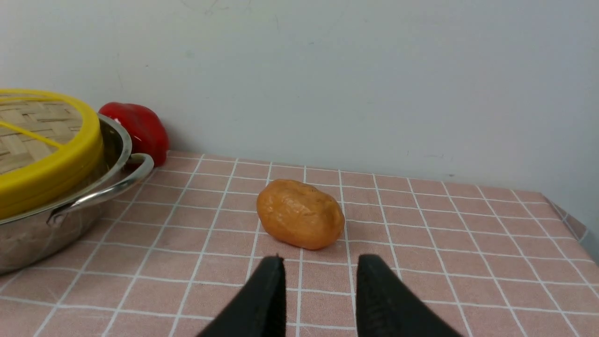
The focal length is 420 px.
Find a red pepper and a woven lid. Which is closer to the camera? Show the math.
Red pepper: pixel (134, 116), depth ≈ 53.3 cm
Woven lid: pixel (50, 153), depth ≈ 37.0 cm
Compare the depths: 37.0 < 53.3
Closer to the camera: woven lid
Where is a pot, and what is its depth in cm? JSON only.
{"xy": [42, 230], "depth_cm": 34.5}
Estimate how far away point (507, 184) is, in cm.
60.7
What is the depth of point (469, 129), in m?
0.572
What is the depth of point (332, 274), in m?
0.402
